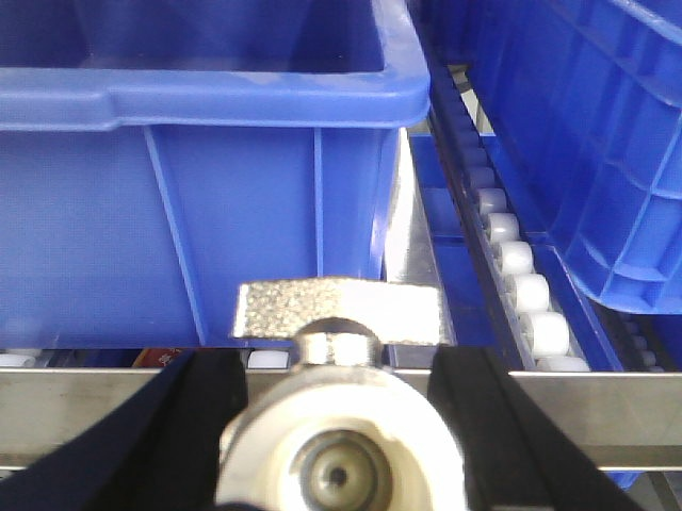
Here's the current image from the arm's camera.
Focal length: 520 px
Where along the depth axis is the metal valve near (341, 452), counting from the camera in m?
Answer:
0.087
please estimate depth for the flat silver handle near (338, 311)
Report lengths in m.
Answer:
0.109
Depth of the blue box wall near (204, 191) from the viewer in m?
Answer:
0.237
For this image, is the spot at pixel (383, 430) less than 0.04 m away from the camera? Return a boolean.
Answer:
false
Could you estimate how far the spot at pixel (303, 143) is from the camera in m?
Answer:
0.220
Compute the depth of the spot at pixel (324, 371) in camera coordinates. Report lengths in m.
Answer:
0.092
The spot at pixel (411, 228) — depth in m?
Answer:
0.369
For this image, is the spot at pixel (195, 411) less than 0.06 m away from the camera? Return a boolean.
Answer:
false
